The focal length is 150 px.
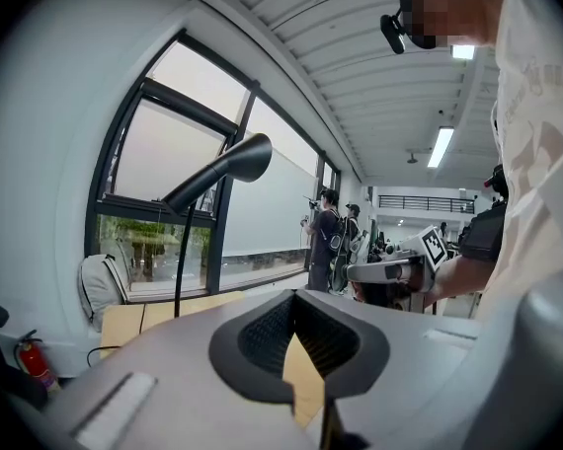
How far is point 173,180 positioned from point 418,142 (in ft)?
12.032

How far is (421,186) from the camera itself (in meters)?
2.958

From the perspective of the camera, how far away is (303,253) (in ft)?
8.279

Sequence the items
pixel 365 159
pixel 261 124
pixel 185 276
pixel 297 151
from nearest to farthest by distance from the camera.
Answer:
pixel 185 276, pixel 261 124, pixel 297 151, pixel 365 159

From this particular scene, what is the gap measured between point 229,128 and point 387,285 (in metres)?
1.455

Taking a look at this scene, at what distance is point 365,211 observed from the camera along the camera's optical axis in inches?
113.73

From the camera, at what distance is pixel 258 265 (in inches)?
69.57

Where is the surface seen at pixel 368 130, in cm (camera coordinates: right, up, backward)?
(150.5, 163.6, -203.6)

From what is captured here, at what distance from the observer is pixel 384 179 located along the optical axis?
3527 mm

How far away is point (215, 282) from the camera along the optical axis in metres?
1.204

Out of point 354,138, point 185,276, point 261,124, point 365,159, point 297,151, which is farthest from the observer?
point 365,159

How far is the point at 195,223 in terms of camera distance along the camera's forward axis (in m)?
1.061

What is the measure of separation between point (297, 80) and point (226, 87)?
0.773 m

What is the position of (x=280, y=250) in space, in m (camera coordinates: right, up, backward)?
(-0.022, -0.342, -1.996)

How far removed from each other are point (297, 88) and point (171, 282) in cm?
236.3

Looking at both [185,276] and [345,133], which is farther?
[345,133]

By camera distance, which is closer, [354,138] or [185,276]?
[185,276]

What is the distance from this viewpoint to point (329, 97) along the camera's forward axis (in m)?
1.563

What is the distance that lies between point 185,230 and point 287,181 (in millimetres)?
1801

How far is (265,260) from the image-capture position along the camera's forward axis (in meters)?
1.848

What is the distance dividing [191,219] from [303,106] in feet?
6.560

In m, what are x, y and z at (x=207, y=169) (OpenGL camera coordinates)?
(-0.154, 0.114, -0.281)

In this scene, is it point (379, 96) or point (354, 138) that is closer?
point (379, 96)
